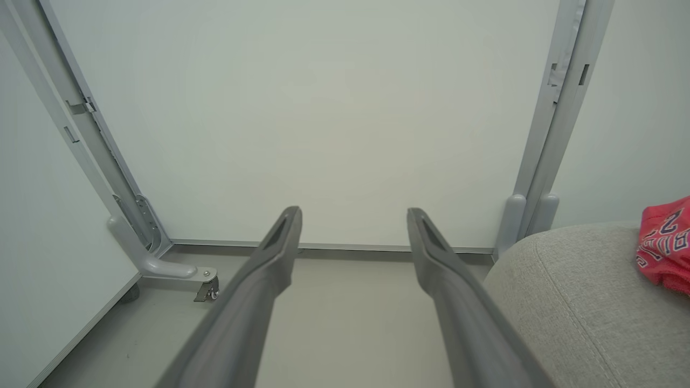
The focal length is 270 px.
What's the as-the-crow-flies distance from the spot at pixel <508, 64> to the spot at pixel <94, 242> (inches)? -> 34.1
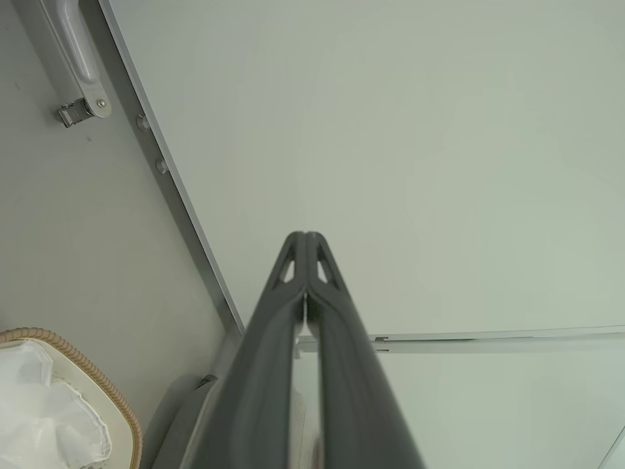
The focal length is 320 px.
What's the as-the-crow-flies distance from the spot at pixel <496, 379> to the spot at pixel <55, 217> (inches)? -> 41.9
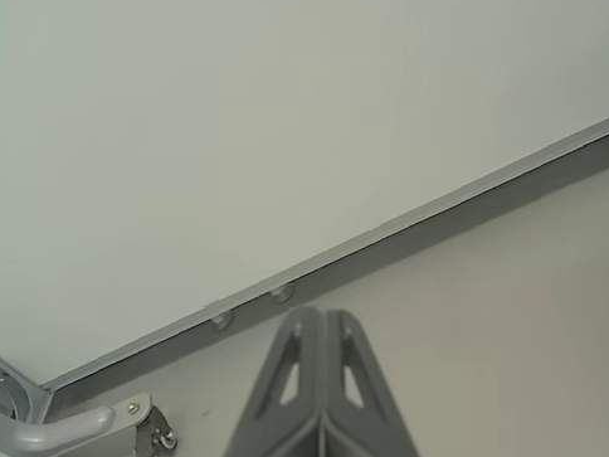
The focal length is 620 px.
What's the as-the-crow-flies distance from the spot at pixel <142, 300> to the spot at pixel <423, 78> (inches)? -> 16.6
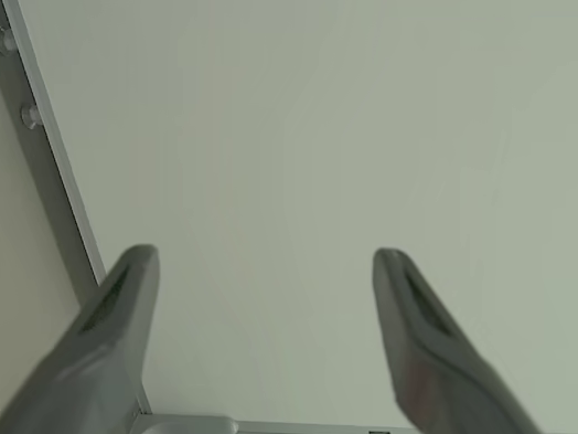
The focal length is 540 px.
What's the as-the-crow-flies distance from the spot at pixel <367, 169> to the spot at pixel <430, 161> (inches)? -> 2.7
